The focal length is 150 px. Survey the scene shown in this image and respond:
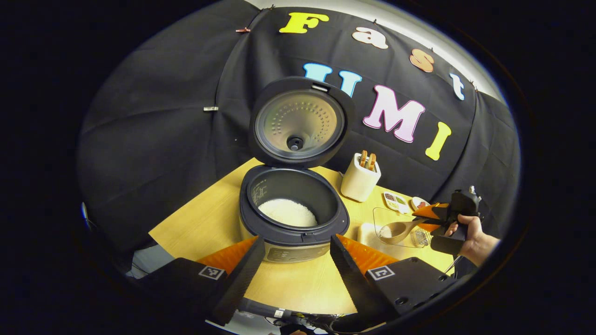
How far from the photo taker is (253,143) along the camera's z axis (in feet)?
1.038

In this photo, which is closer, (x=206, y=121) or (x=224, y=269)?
(x=224, y=269)

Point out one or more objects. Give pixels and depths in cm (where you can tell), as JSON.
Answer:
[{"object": "wooden spoon", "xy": [401, 230]}, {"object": "rice cooker", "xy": [293, 209], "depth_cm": 38.8}, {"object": "desk", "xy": [298, 284]}]

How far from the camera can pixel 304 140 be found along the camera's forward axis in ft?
1.147

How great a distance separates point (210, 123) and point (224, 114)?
0.377ft

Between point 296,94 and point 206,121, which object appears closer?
point 296,94

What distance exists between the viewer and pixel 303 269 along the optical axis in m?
0.265

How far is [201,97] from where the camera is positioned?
61.6cm

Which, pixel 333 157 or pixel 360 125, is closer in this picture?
pixel 360 125

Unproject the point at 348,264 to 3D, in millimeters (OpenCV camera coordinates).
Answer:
(37, 79, 85)

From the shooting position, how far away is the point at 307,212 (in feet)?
1.276

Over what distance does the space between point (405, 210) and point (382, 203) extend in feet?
0.477

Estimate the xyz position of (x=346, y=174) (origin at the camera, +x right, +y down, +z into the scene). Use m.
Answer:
(0.212, 0.022, 0.638)

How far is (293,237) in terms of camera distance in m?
0.209

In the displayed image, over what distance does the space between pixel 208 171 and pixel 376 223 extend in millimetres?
1058

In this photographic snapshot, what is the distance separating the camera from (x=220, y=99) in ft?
2.393

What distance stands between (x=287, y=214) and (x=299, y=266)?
155 mm

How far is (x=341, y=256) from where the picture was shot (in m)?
0.104
